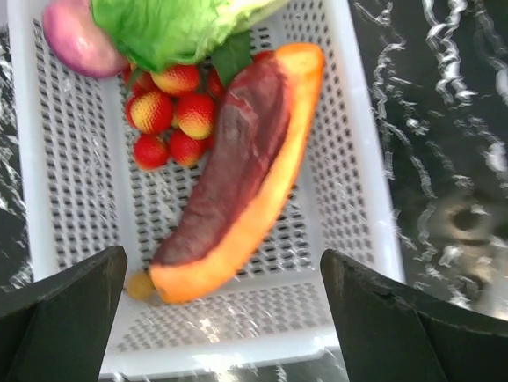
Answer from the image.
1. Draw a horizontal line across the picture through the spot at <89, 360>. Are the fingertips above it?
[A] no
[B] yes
B
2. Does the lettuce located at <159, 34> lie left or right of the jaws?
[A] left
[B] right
A
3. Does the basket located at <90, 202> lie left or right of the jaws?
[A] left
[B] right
A
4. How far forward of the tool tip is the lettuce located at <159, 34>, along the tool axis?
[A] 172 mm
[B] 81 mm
A
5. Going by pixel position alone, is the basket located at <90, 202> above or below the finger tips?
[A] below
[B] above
B
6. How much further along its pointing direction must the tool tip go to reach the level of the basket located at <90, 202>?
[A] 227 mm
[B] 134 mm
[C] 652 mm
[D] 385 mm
B
